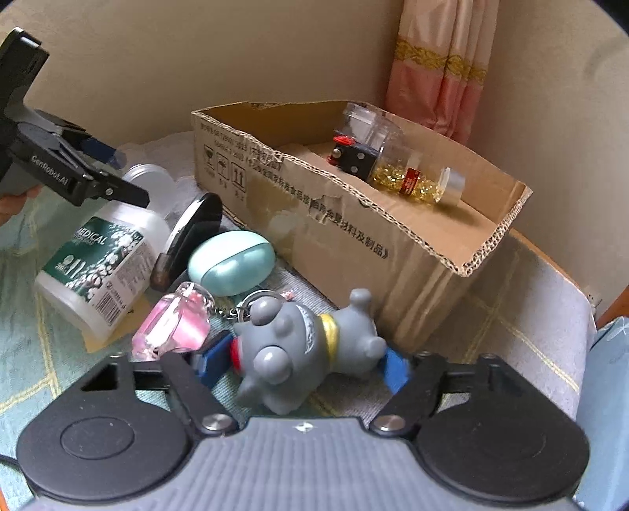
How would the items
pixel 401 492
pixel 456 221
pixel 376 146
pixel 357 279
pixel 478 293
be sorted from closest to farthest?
1. pixel 401 492
2. pixel 357 279
3. pixel 478 293
4. pixel 456 221
5. pixel 376 146

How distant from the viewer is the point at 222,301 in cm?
17.7

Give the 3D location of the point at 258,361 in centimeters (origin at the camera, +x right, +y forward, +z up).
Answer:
(-1.7, 10.5, -3.5)

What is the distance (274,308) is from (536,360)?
0.210 metres

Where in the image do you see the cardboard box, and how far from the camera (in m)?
[393,243], 0.125 m

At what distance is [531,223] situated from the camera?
28.73 inches

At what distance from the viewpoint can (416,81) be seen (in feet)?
1.789

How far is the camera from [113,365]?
72mm

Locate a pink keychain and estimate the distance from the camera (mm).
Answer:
(172, 322), 125 mm

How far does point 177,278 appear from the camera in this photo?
18.2cm

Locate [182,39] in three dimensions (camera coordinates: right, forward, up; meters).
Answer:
(-0.182, 0.310, 0.345)

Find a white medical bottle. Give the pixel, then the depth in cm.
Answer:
(102, 267), 13.2 cm

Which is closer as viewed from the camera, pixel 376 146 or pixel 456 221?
pixel 456 221

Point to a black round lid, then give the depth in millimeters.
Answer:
(192, 232), 180 millimeters

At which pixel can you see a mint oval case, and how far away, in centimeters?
[232,261], 17.3 centimeters

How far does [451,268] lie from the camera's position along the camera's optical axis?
10.8 centimetres

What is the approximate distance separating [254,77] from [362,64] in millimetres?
299

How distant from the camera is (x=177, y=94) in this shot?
37.1 cm

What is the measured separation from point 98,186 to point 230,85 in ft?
1.247

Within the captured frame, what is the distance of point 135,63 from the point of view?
290mm

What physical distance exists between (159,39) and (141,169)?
0.943 feet

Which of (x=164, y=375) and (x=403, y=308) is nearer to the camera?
(x=164, y=375)
